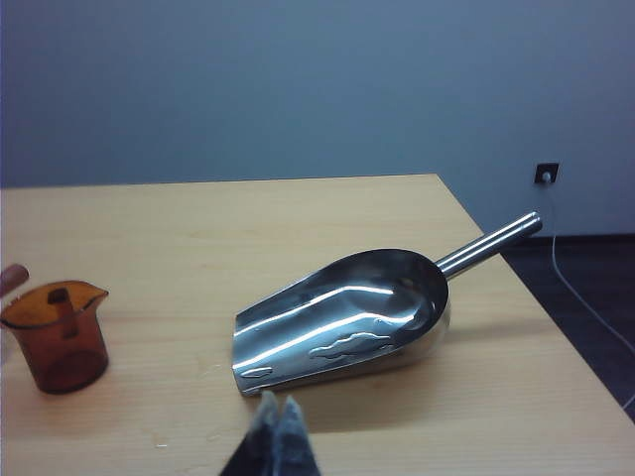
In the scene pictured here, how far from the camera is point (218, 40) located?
1552mm

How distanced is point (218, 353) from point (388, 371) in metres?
0.13

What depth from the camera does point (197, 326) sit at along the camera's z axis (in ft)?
1.28

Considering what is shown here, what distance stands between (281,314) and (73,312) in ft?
0.48

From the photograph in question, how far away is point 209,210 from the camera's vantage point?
0.62 m

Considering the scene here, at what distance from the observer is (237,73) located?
160.3 cm

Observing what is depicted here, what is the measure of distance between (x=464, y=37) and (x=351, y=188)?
3.913 feet

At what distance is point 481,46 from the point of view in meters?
1.61

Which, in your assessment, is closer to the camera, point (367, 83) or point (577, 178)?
point (367, 83)

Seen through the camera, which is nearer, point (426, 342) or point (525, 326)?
point (426, 342)

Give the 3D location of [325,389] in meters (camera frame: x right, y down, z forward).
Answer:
(0.002, 0.110, 0.325)

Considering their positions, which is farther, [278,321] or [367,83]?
[367,83]

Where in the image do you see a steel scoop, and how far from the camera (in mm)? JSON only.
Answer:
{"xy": [347, 315], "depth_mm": 356}

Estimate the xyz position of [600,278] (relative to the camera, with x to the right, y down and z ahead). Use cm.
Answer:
(108.4, 16.3, 177.1)

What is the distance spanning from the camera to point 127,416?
305mm

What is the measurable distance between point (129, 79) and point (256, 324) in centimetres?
152.8

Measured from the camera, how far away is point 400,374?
0.34 m

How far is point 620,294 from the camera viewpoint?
5.500 ft

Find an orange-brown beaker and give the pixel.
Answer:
[59,334]
